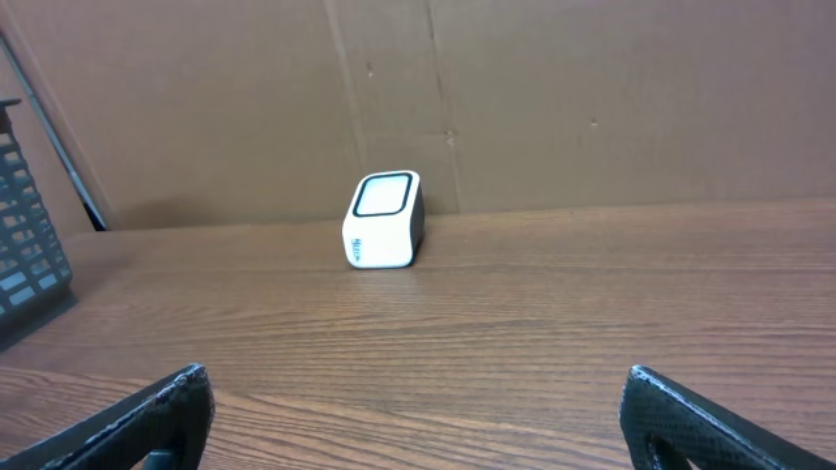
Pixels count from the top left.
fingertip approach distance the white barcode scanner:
0.413 m
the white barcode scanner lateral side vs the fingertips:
left
